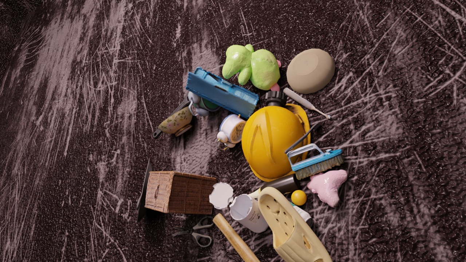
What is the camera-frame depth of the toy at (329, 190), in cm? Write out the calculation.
Edges: (309, 177), (347, 177)
Actual size across the line of sight ≈ 9.5 cm
Size in pixels = 347 − 309 = 38 px
Focal length ≈ 330 px
Depth = focal length × actual size / size in pixels = 330 × 9.5 / 38 = 82.5 cm
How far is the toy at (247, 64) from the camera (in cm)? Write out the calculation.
Edges: (222, 69), (279, 69)
Actual size across the line of sight ≈ 18.5 cm
Size in pixels = 279 − 222 = 57 px
Depth = focal length × actual size / size in pixels = 330 × 18.5 / 57 = 107.1 cm
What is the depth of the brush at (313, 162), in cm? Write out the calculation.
Edges: (291, 168), (341, 149)
Actual size across the line of sight ≈ 13.9 cm
Size in pixels = √((341 − 291)² + (168 − 149)²) = 53 px
Depth = focal length × actual size / size in pixels = 330 × 13.9 / 53 = 86.5 cm
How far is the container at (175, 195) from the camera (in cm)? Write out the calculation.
Edges: (145, 198), (213, 206)
Actual size across the line of sight ≈ 20.4 cm
Size in pixels = √((213 − 145)² + (206 − 198)²) = 68 px
Depth = focal length × actual size / size in pixels = 330 × 20.4 / 68 = 99.0 cm
